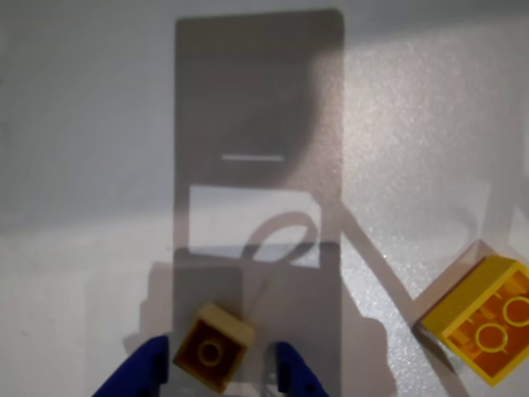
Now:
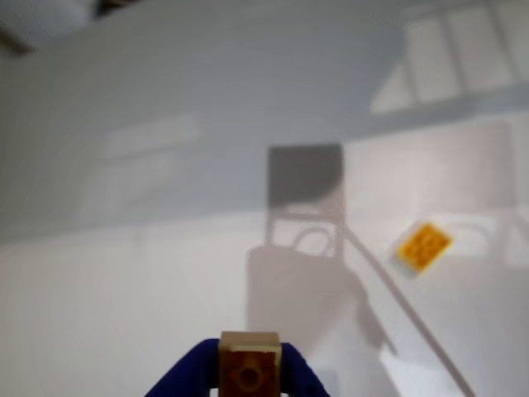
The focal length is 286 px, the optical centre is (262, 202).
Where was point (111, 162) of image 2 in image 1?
out of view
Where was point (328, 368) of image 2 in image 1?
out of view
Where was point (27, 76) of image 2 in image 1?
out of view
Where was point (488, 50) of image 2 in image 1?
out of view
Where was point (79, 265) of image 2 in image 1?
out of view
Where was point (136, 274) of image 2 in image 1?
out of view
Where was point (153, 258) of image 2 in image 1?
out of view
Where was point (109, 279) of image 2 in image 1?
out of view
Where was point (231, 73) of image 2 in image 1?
out of view
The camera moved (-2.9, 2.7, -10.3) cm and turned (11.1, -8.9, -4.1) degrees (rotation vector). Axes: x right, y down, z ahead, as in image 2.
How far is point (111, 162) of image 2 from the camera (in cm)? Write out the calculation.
In image 1: out of view, so can't triangulate
Estimated depth ≈ 29.6 cm
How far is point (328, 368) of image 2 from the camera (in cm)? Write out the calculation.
In image 1: out of view, so can't triangulate
Estimated depth ≈ 19.9 cm
